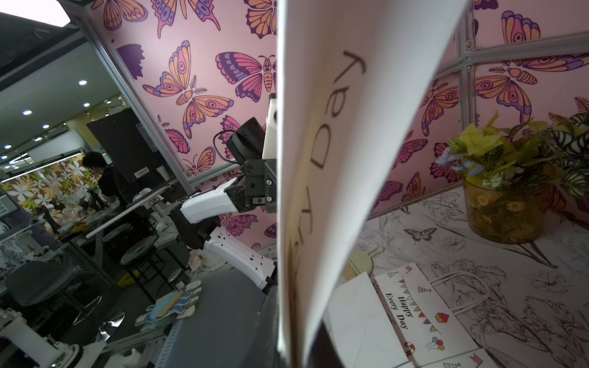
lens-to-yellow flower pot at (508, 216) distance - 50.6 cm
